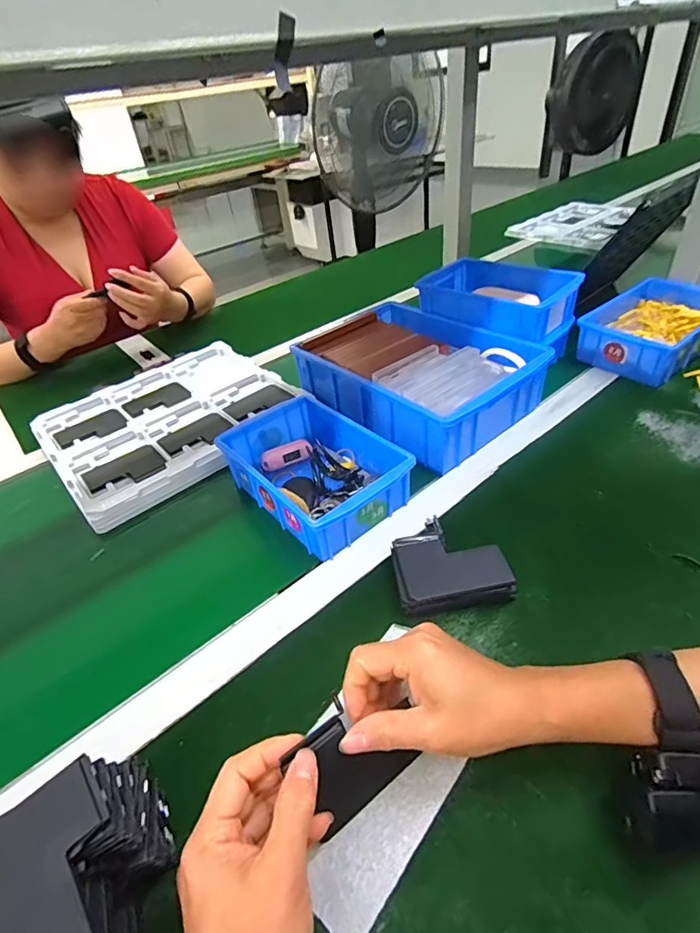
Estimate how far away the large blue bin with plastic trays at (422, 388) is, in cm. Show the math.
Endpoints: (293, 347), (525, 417)
True size ≈ 32.9 cm
Size in pixels = √((525 − 293)² + (417 − 347)²) = 242 px
Focal length ≈ 480 px
Depth = focal length × true size / size in pixels = 480 × 32.9 / 242 = 65.3 cm
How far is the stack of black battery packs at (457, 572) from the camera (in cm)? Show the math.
Endpoints: (395, 578), (505, 557)
True size ≈ 10.2 cm
Size in pixels = √((505 − 395)² + (578 − 557)²) = 112 px
Depth = focal length × true size / size in pixels = 480 × 10.2 / 112 = 43.7 cm
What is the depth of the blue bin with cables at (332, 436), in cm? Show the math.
Endpoints: (258, 413), (378, 524)
True size ≈ 18.0 cm
Size in pixels = √((378 − 258)² + (524 − 413)²) = 163 px
Depth = focal length × true size / size in pixels = 480 × 18.0 / 163 = 53.0 cm
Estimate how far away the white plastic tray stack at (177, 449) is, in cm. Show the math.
Endpoints: (65, 488), (276, 374)
True size ≈ 34.5 cm
Size in pixels = √((276 − 65)² + (488 − 374)²) = 240 px
Depth = focal length × true size / size in pixels = 480 × 34.5 / 240 = 69.0 cm
